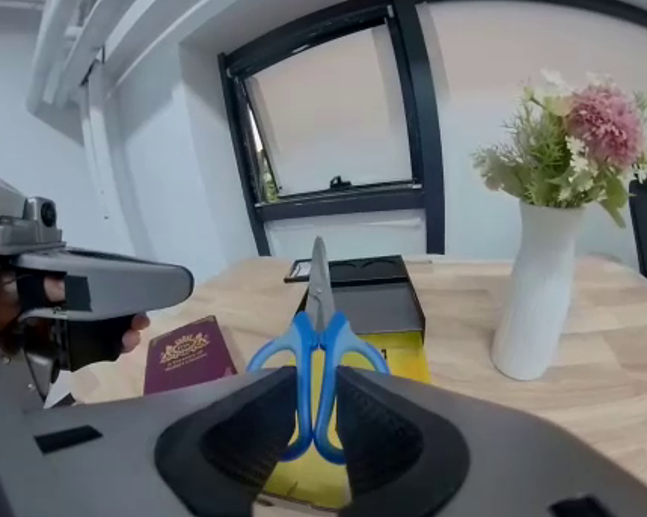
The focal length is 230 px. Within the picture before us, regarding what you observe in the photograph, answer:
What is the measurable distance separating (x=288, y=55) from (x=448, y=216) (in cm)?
103.7

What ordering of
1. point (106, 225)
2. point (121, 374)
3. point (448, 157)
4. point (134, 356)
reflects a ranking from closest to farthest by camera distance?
1. point (121, 374)
2. point (134, 356)
3. point (448, 157)
4. point (106, 225)

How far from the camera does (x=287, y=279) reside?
67.1cm

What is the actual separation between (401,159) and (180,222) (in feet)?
3.89

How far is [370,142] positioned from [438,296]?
33.76 inches

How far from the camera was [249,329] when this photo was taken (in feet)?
1.57

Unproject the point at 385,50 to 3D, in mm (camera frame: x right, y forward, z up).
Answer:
(285, 793, 934)

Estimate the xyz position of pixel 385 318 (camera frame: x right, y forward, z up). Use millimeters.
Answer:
(97, 346, -95)

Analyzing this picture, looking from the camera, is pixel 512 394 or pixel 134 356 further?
pixel 134 356

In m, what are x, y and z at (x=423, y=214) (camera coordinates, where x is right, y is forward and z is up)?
(0.437, 0.946, 0.191)

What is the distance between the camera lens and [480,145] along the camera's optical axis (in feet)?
2.51

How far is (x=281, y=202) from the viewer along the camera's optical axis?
1161mm

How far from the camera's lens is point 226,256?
3.551 feet

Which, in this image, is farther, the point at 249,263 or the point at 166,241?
the point at 166,241

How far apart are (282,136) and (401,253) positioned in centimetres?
90.0

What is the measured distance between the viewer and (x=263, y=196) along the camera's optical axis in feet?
4.04

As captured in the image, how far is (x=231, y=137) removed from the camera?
1.07m

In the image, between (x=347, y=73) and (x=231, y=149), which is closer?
(x=347, y=73)

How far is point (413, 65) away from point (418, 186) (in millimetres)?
478

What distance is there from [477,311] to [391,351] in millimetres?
210

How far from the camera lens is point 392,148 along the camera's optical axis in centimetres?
101.1

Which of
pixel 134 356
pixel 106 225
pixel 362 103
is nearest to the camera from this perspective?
pixel 134 356

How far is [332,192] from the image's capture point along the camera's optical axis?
3.684 ft
